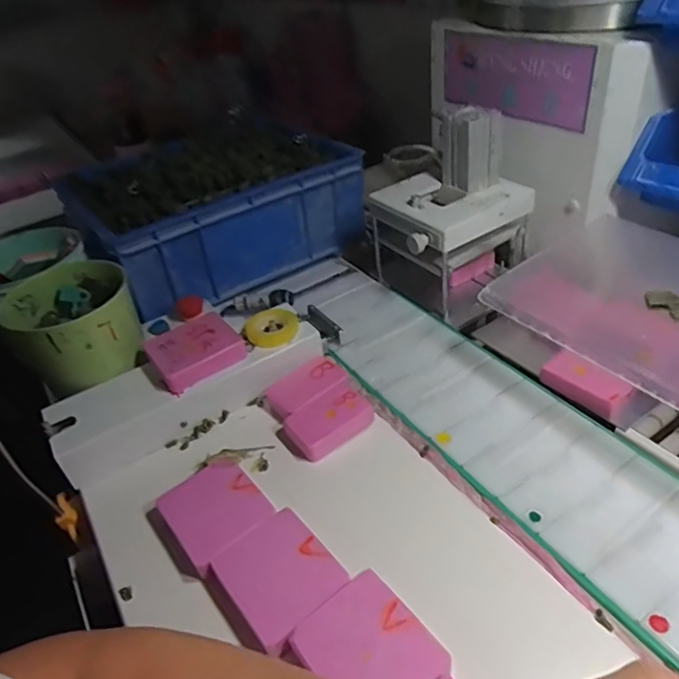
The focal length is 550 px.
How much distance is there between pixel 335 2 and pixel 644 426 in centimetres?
120.6

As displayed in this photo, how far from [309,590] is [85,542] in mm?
231

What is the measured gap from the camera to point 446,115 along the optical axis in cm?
59.7

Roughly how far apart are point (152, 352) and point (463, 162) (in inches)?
14.54

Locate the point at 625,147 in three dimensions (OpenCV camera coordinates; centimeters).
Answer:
(27.3, -18.3, 52.9)

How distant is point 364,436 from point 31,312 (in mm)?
348

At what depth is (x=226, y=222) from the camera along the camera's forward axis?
0.640 m

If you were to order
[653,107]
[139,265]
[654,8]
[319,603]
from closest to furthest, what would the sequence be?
[319,603] < [654,8] < [653,107] < [139,265]

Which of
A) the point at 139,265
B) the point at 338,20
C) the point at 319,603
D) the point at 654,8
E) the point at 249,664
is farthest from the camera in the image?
the point at 338,20

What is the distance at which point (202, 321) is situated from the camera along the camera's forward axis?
0.536 metres

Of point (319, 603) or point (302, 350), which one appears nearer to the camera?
point (319, 603)

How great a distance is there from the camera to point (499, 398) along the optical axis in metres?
0.492

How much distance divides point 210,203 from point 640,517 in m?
0.498

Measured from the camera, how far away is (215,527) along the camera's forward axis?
0.414 m

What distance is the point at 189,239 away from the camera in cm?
62.0

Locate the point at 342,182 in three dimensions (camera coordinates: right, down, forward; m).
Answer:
(0.003, -0.200, 0.708)

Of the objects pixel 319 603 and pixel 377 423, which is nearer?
pixel 319 603

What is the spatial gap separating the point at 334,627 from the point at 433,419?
0.199 meters

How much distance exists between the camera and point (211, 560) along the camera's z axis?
1.286ft

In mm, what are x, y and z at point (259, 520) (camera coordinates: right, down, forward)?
(-59, 135, 411)

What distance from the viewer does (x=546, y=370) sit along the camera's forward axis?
50.2cm

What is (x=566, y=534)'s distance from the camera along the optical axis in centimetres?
38.7

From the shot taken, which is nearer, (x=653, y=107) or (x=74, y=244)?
(x=653, y=107)
